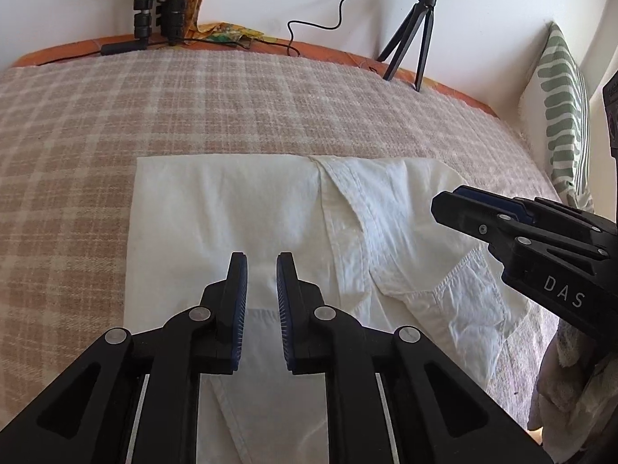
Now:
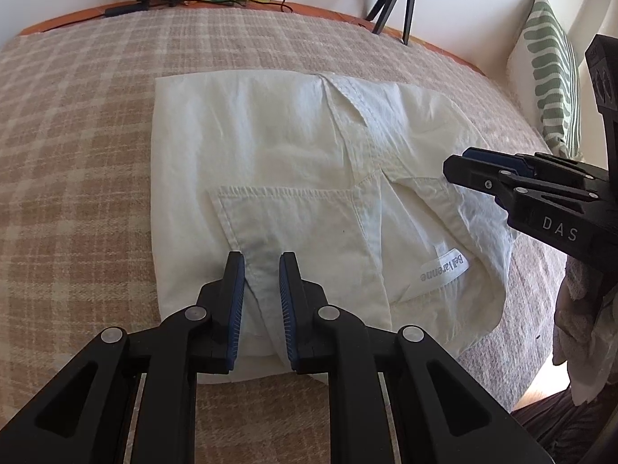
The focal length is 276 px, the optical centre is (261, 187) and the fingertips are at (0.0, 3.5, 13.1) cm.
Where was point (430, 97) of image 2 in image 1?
[439, 176]
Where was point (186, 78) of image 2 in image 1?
[167, 164]
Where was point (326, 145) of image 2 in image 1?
[312, 265]
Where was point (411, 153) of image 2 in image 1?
[410, 254]
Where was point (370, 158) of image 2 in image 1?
[361, 273]
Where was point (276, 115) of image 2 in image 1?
[261, 225]
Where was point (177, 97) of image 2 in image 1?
[157, 189]
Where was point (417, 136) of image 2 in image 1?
[420, 228]
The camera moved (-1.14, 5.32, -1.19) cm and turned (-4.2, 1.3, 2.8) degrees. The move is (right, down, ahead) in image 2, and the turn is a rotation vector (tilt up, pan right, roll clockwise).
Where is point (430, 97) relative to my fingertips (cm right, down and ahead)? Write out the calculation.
Match in image 1: (439, 176)
Lens distortion: too large to triangulate
Depth by eye ≈ 21.6 cm
Right of the camera ≈ 16.1 cm
Down from the camera ≈ -8.6 cm
From the fingertips = (right, down, depth) - fingertips = (16.1, -8.6, 21.6) - (0.0, 3.5, 13.1) = (16.1, -12.1, 8.5) cm
Would closing now pinch that exact spot? no
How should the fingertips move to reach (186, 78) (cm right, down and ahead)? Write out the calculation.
Match in image 1: (167, 164)
Lens distortion: too large to triangulate
Depth by eye ≈ 17.6 cm
Right of the camera ≈ -5.2 cm
Down from the camera ≈ -7.6 cm
From the fingertips = (right, down, depth) - fingertips = (-5.2, -7.6, 17.6) - (0.0, 3.5, 13.1) = (-5.2, -11.1, 4.5) cm
Would closing now pinch that exact spot? no
